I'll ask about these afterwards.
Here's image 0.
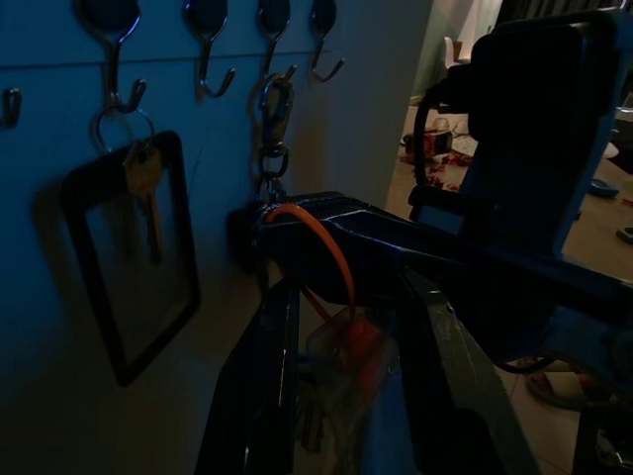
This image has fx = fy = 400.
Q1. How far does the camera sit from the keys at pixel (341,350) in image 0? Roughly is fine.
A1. Somewhere near 12 cm.

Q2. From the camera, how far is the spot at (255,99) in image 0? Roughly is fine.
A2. 21 cm or so.

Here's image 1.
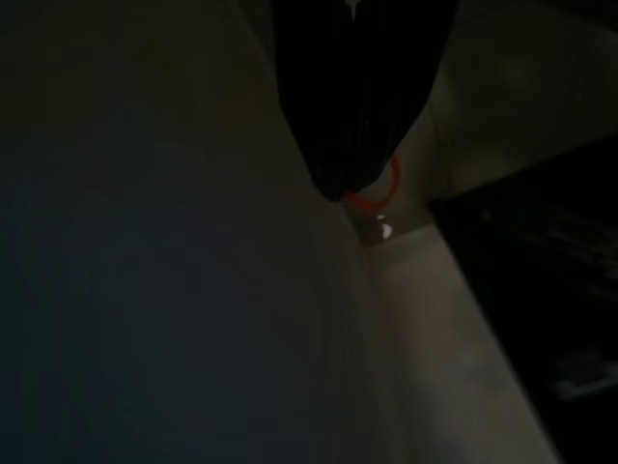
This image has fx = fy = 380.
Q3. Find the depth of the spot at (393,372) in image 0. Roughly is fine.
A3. The camera is 11 cm from the spot at (393,372) in image 0.

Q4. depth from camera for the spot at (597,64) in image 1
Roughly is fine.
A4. Somewhere near 81 cm.

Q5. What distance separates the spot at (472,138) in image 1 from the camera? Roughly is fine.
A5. Estimated at 84 cm.

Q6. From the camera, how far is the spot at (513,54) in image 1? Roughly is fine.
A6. The depth is 81 cm.

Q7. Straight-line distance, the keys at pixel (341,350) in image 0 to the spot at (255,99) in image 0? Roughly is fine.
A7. Around 15 cm, point to point.

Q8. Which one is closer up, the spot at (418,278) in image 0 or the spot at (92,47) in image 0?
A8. It looks like the spot at (418,278) in image 0 is nearer.

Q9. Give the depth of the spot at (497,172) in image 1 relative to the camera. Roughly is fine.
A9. It's 91 cm away.

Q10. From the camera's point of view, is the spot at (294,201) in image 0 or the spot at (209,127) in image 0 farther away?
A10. The spot at (209,127) in image 0 is more distant.

